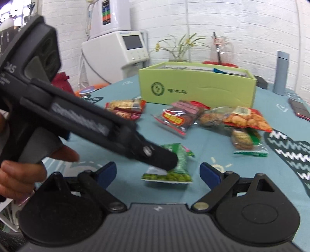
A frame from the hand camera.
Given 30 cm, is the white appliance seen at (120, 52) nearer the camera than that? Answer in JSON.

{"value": false}

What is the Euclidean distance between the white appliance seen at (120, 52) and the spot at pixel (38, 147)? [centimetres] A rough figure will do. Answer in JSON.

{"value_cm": 79}

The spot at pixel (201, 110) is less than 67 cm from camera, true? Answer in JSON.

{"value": true}

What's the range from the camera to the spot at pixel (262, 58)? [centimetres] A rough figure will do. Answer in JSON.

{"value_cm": 56}

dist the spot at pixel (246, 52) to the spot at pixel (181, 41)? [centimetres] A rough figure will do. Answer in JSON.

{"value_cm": 38}

